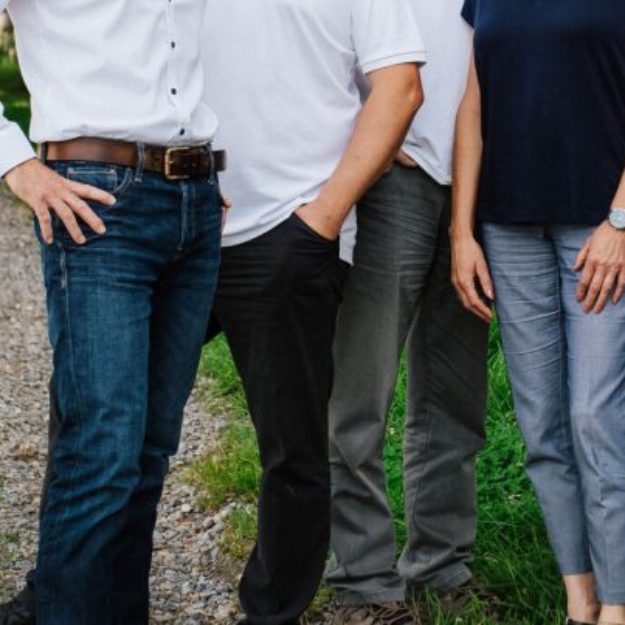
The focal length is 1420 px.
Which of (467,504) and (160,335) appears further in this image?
(467,504)

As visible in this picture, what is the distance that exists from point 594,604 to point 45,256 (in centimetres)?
147

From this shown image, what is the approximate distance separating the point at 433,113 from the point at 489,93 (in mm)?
247

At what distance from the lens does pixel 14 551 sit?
14.0 ft

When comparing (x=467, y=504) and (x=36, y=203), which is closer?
(x=36, y=203)

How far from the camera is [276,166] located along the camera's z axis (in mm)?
3115

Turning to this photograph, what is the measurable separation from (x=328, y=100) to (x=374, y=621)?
1.25 m

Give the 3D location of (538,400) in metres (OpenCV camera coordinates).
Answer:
(0.51, 0.20, 3.21)

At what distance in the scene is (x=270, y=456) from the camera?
10.6 ft

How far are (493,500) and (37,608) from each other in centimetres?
159

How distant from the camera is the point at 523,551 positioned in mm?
3794

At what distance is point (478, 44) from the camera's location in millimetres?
3134

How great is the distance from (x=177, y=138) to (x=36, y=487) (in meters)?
2.28

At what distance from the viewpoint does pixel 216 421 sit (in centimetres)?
541

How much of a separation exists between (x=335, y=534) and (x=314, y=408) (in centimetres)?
49

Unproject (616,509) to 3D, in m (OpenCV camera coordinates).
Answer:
(0.67, 0.43, 3.15)

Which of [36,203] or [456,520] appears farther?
[456,520]

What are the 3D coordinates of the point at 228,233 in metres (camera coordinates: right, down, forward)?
(-0.18, -0.18, 3.16)

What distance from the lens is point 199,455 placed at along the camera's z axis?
16.6 ft

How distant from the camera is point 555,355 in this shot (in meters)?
3.20

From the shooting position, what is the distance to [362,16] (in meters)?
3.11
